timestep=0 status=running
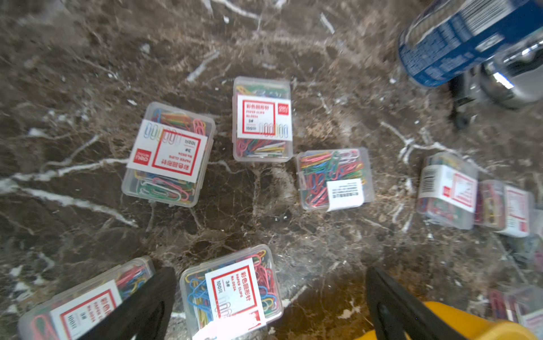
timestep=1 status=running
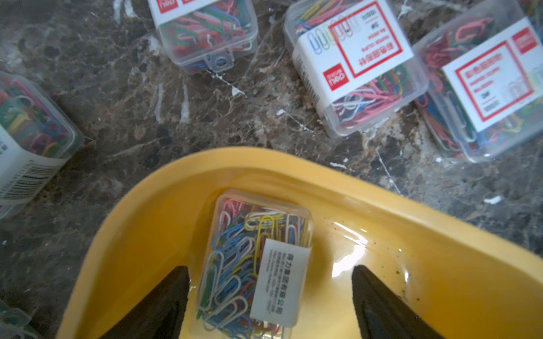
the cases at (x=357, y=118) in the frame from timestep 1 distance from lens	10 cm
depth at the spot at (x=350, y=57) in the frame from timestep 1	10 cm
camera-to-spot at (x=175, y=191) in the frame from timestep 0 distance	14 cm
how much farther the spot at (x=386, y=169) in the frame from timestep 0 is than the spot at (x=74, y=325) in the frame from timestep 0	10 cm
